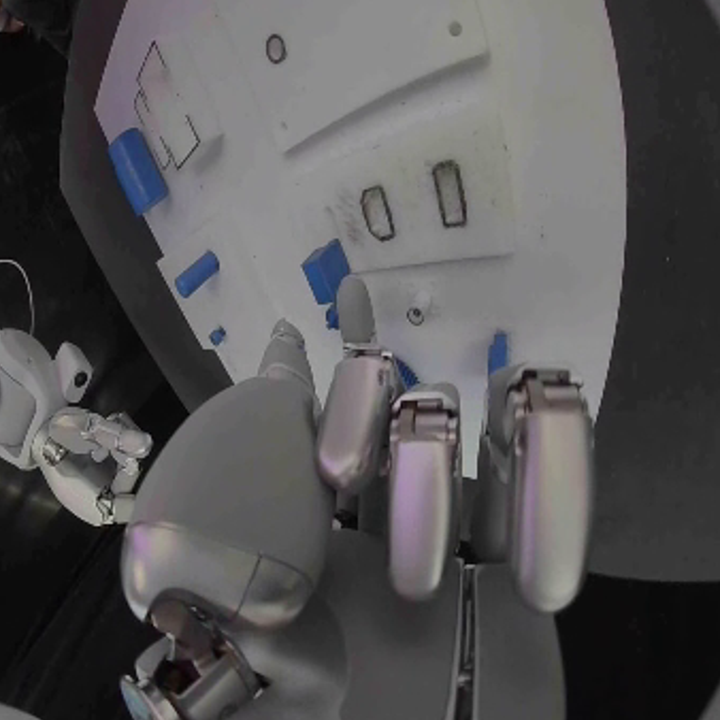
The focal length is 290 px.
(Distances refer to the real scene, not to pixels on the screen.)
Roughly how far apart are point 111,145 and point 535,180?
28.5 cm

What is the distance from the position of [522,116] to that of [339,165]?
0.272 feet

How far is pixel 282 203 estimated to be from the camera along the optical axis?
0.16 m

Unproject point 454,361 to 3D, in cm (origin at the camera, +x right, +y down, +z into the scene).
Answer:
(5.7, 0.0, 17.0)

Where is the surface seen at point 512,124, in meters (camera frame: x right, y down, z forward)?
(0.063, -0.072, 0.092)

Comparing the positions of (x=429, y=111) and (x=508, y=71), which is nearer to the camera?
(x=508, y=71)

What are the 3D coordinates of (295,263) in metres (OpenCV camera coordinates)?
(-0.042, -0.052, 0.183)

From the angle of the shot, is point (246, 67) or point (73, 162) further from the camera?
point (73, 162)

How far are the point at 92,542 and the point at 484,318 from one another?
141.4cm

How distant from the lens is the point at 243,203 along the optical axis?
173 millimetres

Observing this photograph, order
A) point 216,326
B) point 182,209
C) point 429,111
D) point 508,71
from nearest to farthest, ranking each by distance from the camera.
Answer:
point 508,71
point 429,111
point 182,209
point 216,326

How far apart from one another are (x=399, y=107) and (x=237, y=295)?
0.16m

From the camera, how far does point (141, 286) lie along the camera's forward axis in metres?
0.34

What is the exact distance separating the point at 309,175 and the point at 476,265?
9.0 centimetres

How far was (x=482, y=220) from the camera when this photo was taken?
11.3cm

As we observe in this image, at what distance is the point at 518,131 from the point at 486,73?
2.1 cm

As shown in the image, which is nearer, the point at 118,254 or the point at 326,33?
the point at 326,33

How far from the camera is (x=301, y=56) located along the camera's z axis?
0.329 ft

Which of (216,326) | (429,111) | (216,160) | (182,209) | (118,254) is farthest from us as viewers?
(118,254)

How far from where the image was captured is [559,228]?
0.344 ft

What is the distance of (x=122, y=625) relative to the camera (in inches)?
21.04

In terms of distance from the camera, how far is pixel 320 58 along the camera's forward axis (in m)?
0.10

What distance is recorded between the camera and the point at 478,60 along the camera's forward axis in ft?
0.28
